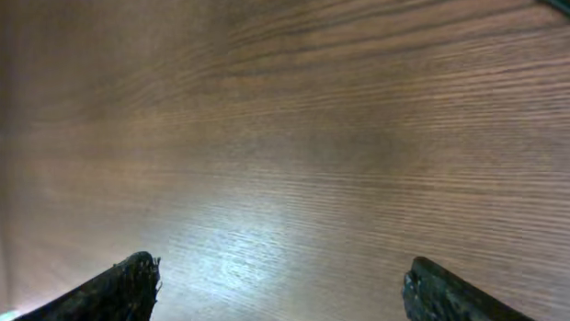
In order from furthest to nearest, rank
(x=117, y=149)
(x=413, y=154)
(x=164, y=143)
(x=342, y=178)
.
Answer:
(x=117, y=149) > (x=164, y=143) > (x=342, y=178) > (x=413, y=154)

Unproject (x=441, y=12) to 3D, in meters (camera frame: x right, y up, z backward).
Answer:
(0.073, 0.069, -0.138)

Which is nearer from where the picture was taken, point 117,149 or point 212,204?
point 212,204

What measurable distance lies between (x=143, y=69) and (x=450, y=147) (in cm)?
26.8

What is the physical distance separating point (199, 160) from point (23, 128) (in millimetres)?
466

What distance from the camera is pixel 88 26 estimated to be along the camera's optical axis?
13.40 inches

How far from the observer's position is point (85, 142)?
37.1 centimetres

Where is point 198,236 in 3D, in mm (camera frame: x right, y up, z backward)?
(-75, -66, -258)

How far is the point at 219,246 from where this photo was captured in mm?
243

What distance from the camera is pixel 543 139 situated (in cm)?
12.1

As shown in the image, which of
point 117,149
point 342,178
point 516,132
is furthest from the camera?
point 117,149

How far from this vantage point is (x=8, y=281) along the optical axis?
0.665 m

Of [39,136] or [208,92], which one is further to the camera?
[39,136]

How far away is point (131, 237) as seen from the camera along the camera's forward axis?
0.327 meters

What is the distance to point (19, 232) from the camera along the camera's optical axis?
1.915ft

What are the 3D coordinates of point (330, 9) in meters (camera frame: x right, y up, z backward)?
(0.026, 0.086, -0.169)

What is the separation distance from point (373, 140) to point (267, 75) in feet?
0.275

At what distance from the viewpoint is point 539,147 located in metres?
0.122

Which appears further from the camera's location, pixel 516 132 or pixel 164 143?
pixel 164 143

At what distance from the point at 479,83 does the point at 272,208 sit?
0.139m

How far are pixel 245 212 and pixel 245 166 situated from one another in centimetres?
3.4

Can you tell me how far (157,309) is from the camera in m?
0.309

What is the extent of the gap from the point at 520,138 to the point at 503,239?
0.149 ft
